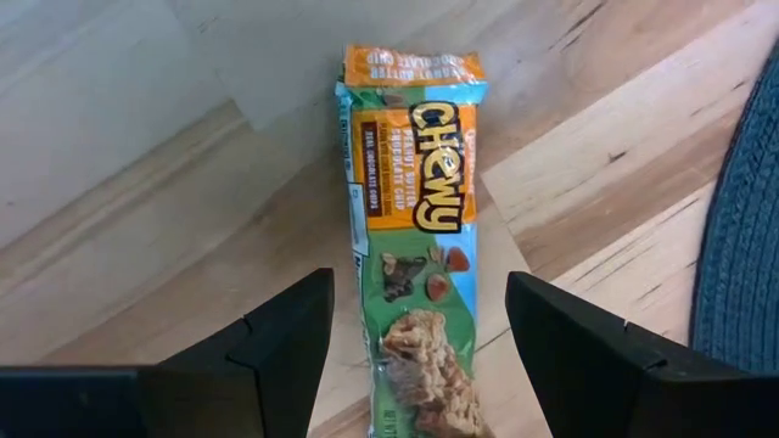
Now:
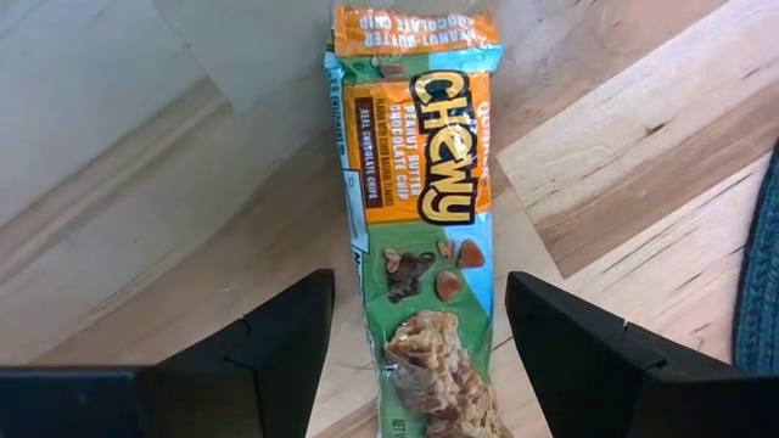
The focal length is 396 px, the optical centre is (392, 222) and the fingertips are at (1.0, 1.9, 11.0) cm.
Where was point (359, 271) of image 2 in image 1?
[359, 273]
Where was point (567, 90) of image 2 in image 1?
[542, 121]
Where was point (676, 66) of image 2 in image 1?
[633, 104]
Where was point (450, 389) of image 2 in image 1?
[437, 383]
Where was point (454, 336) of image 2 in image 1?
[442, 333]
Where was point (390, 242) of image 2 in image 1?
[387, 247]
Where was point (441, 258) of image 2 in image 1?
[431, 262]
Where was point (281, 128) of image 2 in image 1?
[293, 145]
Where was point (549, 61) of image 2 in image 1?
[526, 96]
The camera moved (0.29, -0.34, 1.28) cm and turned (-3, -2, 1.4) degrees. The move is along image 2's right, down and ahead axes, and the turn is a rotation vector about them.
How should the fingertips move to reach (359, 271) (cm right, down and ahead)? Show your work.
Match in image 1: (359, 273)
Lens distortion: small, but there's too little parallax to triangulate reliably
Depth ≈ 9.4 cm
Right of the camera = (x - centre x) × depth / focal length = (359 - 392) × 9.4 / 396 = -0.8 cm
Down from the camera = (y - centre y) × depth / focal length = (271 - 222) × 9.4 / 396 = 1.2 cm
Offset = (right, down, depth) - fingertips = (-0.8, 1.2, 9.4) - (1.0, 1.9, 11.0) = (-1.8, -0.7, -1.6) cm
Is that point where the fingertips would close? maybe
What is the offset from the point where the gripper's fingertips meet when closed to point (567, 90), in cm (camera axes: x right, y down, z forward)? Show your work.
Match in image 1: (542, 121)
Lens distortion: small
With the camera's turn undone = (542, 121) rotated by (3, 2, -1.4) degrees = (558, 93)
Parallax in x = 558 - 567 = -9 px, too small to triangulate
Depth ≈ 10.0 cm
Right of the camera = (x - centre x) × depth / focal length = (567 - 392) × 10.0 / 396 = 4.4 cm
Down from the camera = (y - centre y) × depth / focal length = (90 - 222) × 10.0 / 396 = -3.3 cm
Offset = (right, down, depth) - fingertips = (4.4, -3.3, 10.0) - (1.0, 1.9, 11.0) = (3.4, -5.2, -1.0) cm
Is that point where the fingertips would close? no
